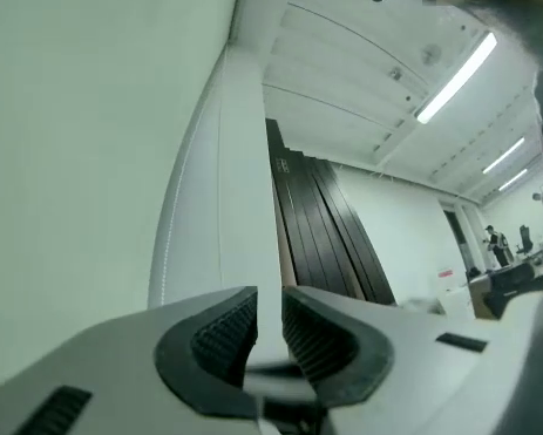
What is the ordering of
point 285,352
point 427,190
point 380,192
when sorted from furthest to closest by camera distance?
point 427,190 → point 380,192 → point 285,352

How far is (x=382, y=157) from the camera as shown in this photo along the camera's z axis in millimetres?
2252

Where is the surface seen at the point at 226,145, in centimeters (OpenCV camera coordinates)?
(-10.8, -17.2, 39.6)

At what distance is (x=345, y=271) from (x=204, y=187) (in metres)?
0.50

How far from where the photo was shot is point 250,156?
40.5 cm

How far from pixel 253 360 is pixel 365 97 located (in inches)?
89.21

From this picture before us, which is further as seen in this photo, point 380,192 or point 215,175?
point 380,192

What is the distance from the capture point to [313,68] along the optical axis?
127.1 cm

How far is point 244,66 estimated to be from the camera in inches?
26.42

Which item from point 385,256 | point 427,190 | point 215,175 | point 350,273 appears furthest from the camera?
point 427,190

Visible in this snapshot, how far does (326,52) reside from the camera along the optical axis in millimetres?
1124

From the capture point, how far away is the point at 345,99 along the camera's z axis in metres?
1.57

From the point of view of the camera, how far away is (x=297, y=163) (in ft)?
2.34

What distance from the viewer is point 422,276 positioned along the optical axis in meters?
2.12

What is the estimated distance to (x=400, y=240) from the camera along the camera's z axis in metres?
2.23

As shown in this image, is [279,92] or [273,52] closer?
[273,52]

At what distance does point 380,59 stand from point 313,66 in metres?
0.69

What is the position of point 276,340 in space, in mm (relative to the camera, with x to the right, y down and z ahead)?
(8, 193, 251)

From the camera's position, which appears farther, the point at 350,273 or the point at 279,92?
the point at 279,92

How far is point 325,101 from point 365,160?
122.8cm

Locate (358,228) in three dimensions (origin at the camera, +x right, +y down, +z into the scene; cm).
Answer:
(34.0, 4.6, 65.8)

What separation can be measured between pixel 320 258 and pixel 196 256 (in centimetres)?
39.5

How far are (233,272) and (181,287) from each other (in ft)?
0.28
